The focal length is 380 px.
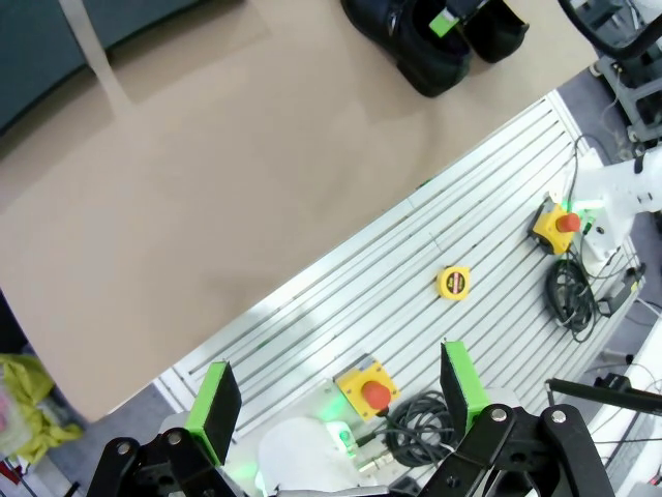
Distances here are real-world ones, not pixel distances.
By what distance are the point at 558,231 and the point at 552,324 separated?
0.211 metres

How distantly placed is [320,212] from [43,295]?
0.379 metres

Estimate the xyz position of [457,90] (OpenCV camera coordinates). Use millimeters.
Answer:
(193, -255, 529)

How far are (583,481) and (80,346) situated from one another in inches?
19.70

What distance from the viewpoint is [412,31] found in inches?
16.96

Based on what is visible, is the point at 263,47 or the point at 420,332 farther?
the point at 420,332

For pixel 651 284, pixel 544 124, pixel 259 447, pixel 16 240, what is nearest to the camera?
pixel 16 240

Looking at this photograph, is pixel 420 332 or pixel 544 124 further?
pixel 544 124

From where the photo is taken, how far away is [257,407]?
56.8 centimetres

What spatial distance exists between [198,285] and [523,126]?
71.7 centimetres

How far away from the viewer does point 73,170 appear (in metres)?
0.396

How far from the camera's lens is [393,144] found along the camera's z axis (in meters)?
0.498

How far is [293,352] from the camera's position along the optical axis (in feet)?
1.933

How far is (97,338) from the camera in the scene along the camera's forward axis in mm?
395

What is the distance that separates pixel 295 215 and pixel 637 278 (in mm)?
888

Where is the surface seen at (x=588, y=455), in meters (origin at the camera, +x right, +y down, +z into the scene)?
(0.067, 0.052, 0.072)

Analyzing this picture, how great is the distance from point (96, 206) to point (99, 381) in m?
0.219

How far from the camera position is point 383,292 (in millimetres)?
630

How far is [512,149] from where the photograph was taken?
2.319ft

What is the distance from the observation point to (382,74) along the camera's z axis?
0.500m

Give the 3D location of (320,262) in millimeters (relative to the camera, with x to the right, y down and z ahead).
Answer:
(-22, 13, 607)

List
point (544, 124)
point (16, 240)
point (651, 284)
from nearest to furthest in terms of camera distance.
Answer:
point (16, 240) < point (544, 124) < point (651, 284)

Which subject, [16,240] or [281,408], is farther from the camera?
[281,408]
